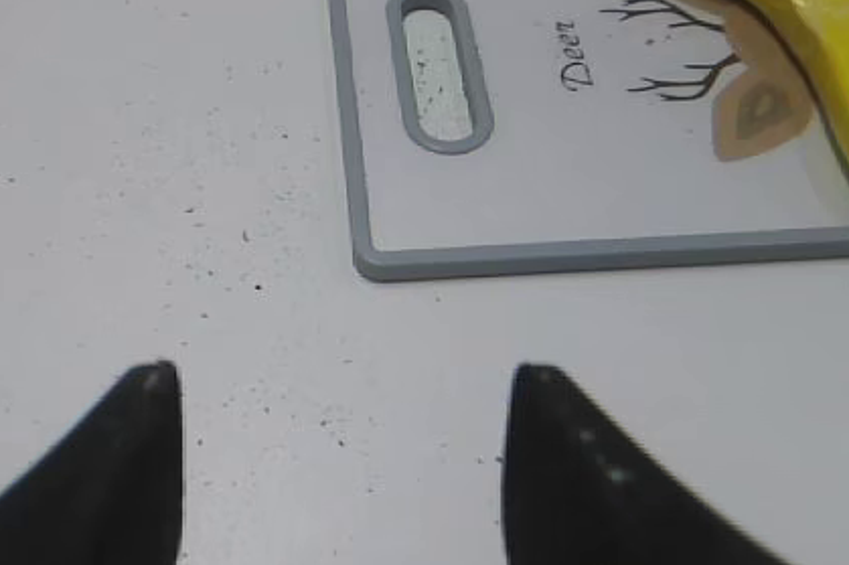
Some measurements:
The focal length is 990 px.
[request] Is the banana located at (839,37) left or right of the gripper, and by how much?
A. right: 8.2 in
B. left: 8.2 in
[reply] A
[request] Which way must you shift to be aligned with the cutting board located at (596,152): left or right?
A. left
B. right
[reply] B
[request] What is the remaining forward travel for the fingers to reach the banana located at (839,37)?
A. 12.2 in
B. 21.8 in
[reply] A
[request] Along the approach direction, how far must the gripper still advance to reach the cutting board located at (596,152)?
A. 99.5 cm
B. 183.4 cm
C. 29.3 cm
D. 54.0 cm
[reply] C
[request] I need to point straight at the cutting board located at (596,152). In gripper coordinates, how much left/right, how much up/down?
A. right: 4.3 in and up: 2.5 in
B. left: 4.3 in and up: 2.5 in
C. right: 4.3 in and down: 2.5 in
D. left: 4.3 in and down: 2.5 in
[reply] C
